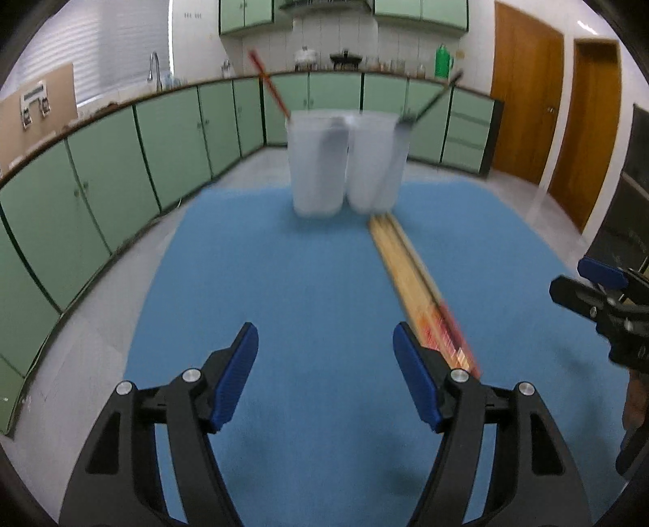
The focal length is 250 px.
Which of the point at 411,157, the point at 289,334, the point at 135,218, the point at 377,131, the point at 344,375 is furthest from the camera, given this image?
the point at 411,157

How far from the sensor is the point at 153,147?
1035 millimetres

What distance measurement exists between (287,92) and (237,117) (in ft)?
1.753

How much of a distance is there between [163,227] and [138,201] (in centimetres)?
22.7

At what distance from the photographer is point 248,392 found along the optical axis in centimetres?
15.3

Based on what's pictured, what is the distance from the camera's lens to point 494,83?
1548mm

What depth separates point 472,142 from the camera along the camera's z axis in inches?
64.80

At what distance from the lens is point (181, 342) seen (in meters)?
0.179

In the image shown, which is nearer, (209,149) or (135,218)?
(135,218)

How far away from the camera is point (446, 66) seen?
1341 millimetres

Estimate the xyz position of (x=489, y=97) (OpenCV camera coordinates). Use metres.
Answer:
(1.304, -1.347, 1.320)

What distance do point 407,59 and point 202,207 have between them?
254.4cm

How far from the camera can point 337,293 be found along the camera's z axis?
22.1cm

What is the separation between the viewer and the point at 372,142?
25.2 cm

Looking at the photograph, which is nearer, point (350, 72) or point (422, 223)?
point (422, 223)

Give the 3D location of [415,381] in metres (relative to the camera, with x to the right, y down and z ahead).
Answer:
(0.034, 0.044, 0.083)

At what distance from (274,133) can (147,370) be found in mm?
2441

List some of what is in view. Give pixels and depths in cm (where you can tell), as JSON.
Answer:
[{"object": "white holder", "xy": [344, 162], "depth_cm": 27.2}, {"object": "blue mat", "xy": [308, 292], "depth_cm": 22.3}, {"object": "red-handled utensil", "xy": [269, 83]}, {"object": "dark-handled utensil", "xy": [436, 99]}]
